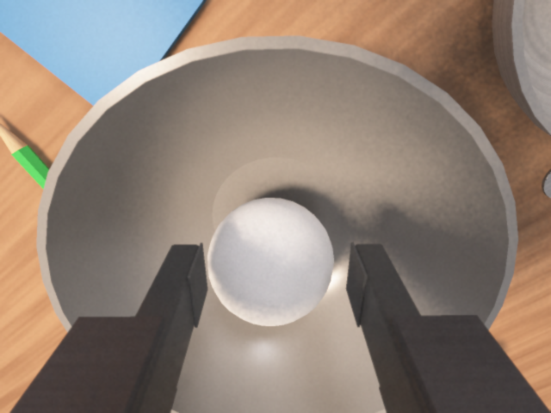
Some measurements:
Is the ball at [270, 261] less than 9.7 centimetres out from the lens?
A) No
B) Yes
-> A)
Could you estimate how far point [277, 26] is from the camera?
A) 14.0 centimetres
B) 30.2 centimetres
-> A)
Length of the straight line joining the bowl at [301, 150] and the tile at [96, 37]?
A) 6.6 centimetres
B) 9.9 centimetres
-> B)
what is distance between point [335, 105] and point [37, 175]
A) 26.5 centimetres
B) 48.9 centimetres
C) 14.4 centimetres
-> C)
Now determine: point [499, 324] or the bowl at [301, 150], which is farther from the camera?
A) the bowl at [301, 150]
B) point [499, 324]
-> B)
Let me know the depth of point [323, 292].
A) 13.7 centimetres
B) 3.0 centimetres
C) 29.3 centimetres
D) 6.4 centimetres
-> A)
